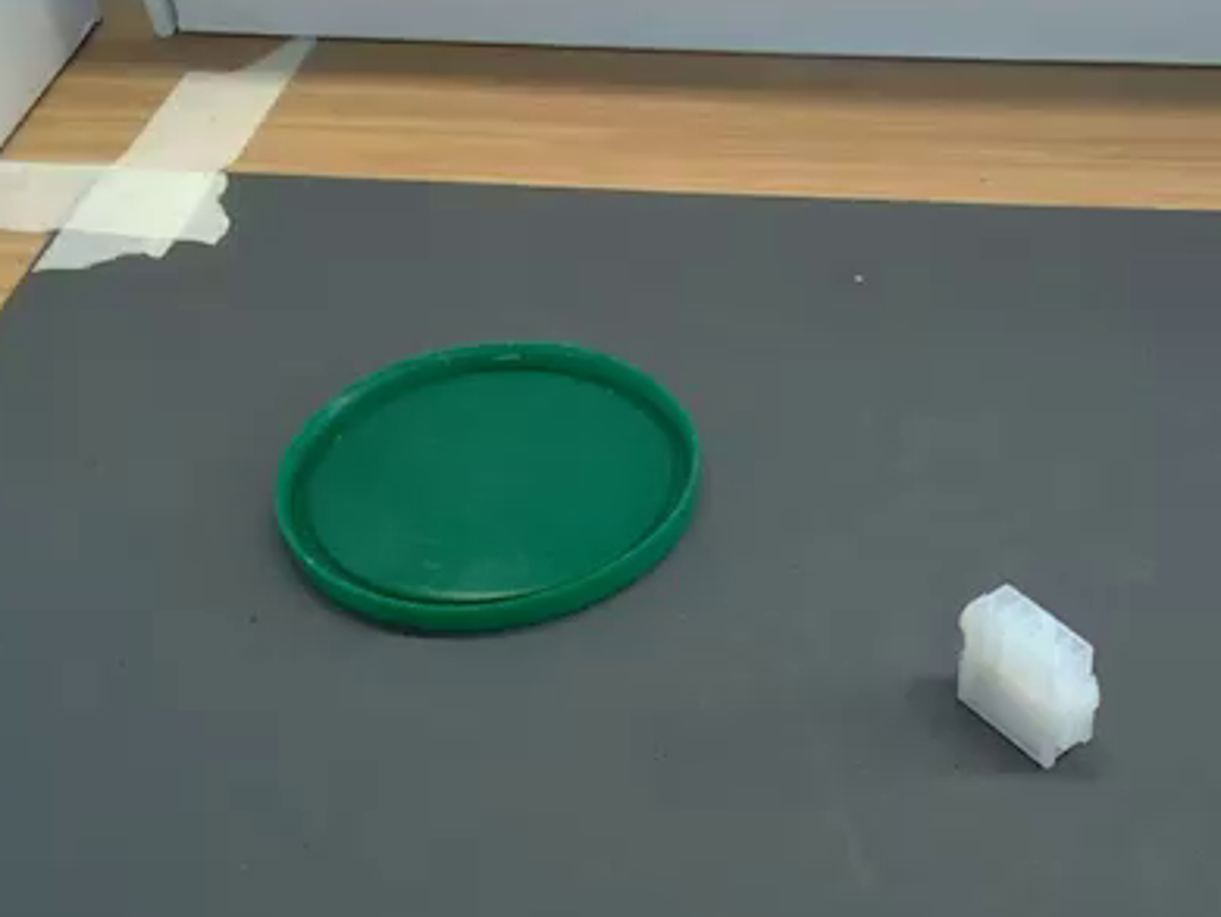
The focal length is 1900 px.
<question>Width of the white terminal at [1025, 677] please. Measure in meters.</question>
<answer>The white terminal at [1025, 677]: about 0.033 meters.</answer>
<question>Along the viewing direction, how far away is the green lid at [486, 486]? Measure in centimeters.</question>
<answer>It's 40.3 centimeters away.</answer>
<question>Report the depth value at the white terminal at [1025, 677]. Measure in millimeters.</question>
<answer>It's roughly 347 millimeters from the lens.</answer>
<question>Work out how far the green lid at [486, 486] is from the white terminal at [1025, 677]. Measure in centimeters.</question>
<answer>They're about 12.8 centimeters apart.</answer>
